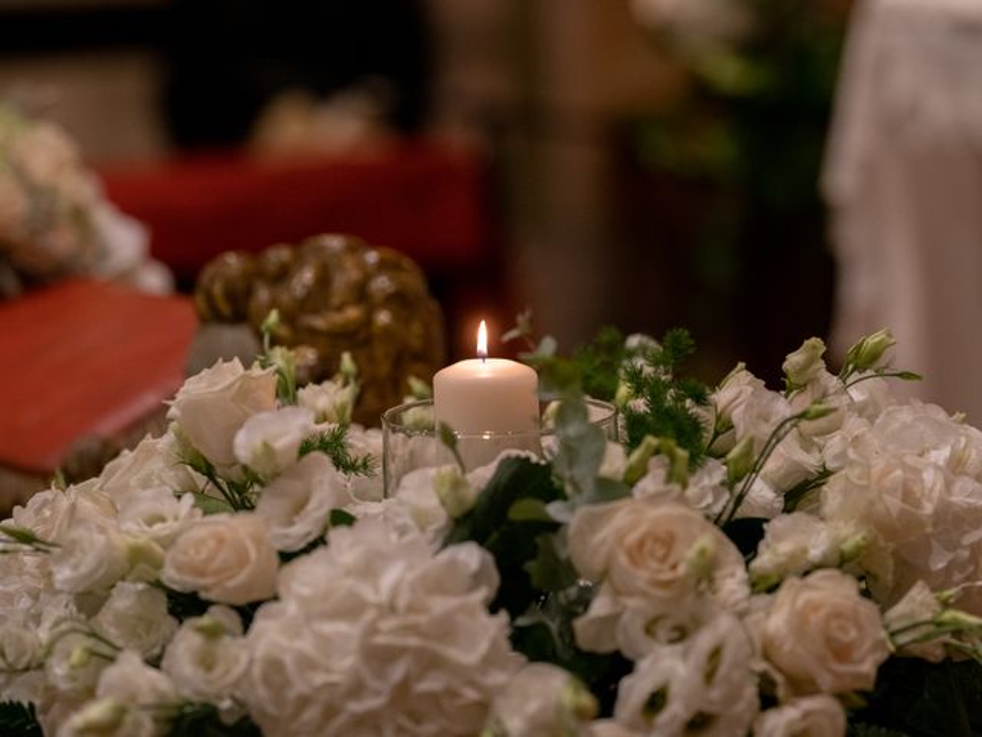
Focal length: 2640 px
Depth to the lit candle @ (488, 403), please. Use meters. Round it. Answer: The camera is 1.7 metres from the lit candle @ (488, 403).
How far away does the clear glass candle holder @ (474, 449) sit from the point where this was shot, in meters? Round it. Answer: Somewhere near 1.6 metres.
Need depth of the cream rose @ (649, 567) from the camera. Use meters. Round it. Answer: Somewhere near 1.4 metres.
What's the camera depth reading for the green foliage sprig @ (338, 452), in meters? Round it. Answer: Estimated at 1.7 metres.
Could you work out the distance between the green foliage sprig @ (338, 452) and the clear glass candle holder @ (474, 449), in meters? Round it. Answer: They're about 0.1 metres apart.
